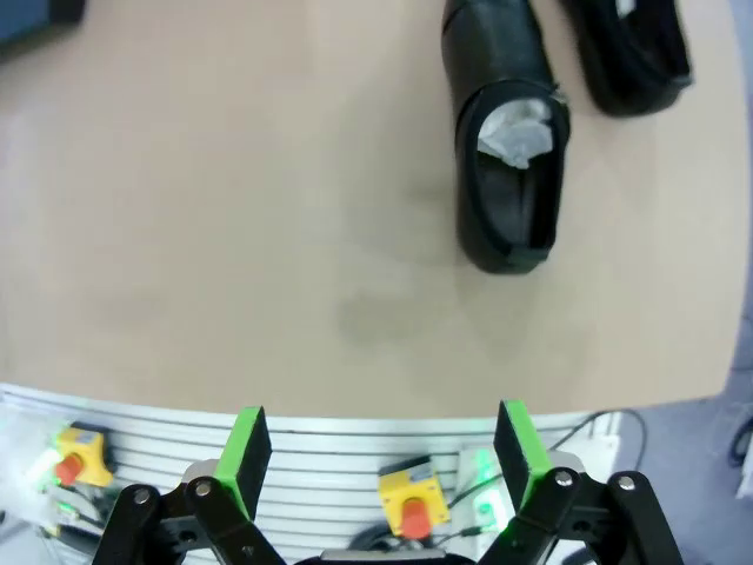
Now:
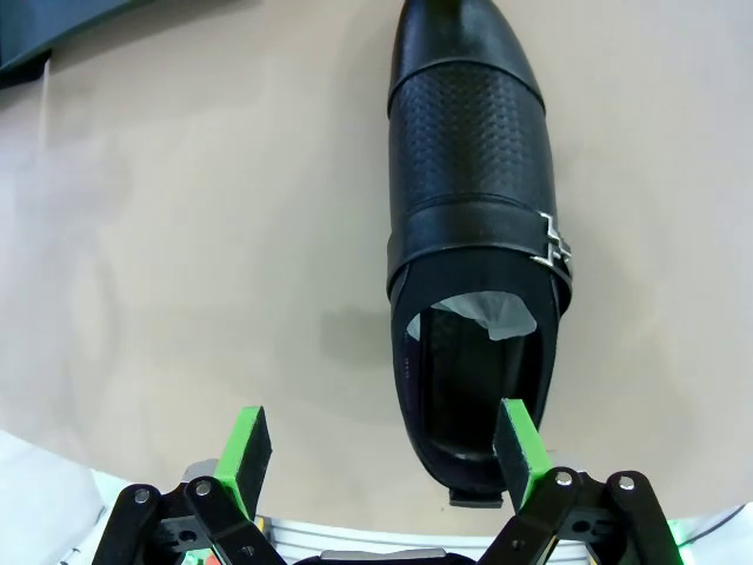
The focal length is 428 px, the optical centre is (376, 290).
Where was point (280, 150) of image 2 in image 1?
[78, 122]
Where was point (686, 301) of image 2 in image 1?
[345, 202]
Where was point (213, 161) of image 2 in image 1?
[46, 133]
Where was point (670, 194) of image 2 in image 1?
[321, 120]
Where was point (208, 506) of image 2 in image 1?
on the gripper
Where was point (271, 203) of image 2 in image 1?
[72, 156]
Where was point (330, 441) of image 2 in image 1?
[104, 323]
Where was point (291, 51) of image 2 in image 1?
[90, 60]
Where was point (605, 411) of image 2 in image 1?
[286, 295]
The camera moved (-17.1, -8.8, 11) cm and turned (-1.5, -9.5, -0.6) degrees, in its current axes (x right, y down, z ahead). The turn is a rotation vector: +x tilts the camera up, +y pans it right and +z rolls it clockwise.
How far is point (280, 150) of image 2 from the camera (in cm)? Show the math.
In image 1: (78, 122)
Lens distortion: too large to triangulate
Depth: about 25.0 cm
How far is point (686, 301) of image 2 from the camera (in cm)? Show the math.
In image 1: (345, 202)
Lens distortion: too large to triangulate
Depth: about 22.9 cm
